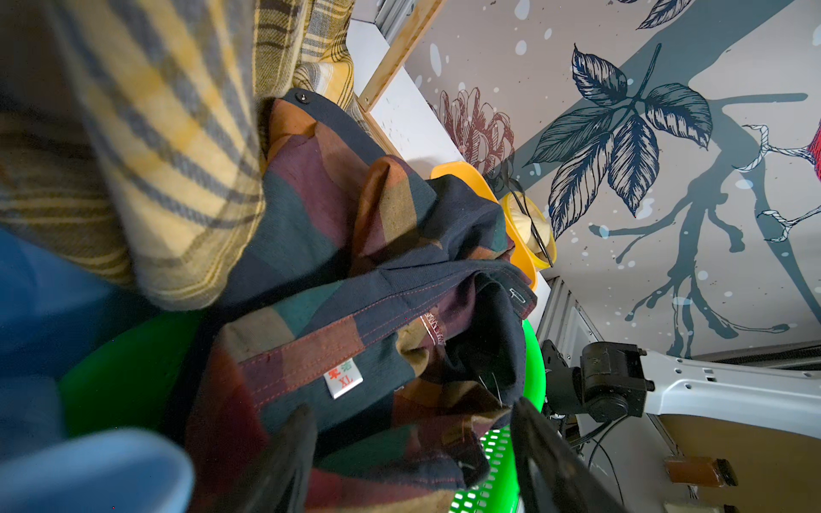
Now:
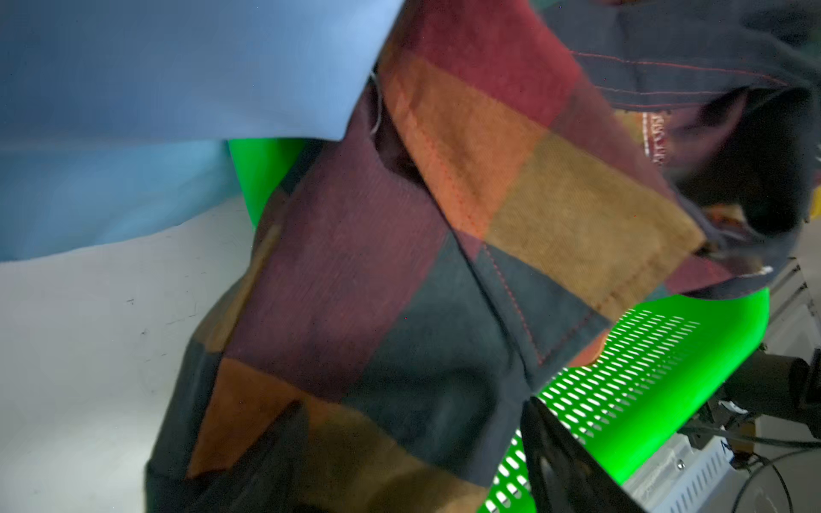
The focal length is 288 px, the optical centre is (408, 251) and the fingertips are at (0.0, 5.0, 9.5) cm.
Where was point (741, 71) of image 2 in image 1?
[465, 271]
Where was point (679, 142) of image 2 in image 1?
[447, 323]
